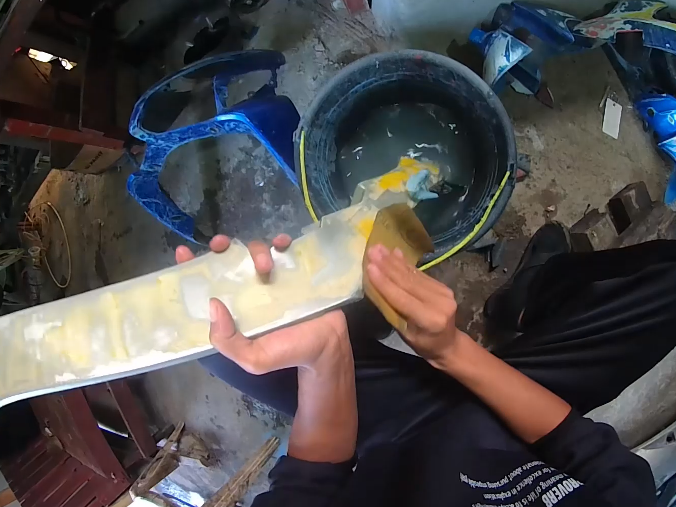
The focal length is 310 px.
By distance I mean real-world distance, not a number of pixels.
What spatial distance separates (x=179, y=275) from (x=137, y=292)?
40 millimetres

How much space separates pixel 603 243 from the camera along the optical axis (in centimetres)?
46.4

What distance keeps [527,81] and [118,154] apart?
3.917 feet

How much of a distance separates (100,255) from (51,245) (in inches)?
20.20

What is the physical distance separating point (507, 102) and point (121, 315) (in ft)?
2.536

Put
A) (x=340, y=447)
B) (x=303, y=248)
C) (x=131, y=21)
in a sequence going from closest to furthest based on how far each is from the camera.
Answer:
(x=303, y=248) < (x=340, y=447) < (x=131, y=21)

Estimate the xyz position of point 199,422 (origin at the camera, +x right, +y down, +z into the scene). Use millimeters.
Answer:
(-507, 623, 937)

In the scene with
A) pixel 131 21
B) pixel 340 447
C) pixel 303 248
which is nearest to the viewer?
pixel 303 248

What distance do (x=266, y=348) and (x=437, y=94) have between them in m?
0.523

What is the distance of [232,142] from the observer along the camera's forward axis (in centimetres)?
77.7

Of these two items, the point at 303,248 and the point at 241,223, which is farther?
the point at 241,223

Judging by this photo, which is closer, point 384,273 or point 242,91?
point 384,273

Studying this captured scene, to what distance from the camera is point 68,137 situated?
52.7cm

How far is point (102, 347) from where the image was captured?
17.7cm

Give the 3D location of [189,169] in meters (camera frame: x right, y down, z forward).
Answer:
(-0.450, -0.251, 0.843)

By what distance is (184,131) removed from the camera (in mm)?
477

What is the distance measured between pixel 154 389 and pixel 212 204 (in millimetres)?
732

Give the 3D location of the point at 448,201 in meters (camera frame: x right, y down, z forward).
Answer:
(0.208, -0.098, 0.557)

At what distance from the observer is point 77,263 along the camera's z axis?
1068mm

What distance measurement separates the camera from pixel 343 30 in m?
0.655

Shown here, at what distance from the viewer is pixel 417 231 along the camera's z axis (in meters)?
0.323

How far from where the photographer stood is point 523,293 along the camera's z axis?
0.534m

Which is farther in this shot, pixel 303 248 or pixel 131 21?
pixel 131 21
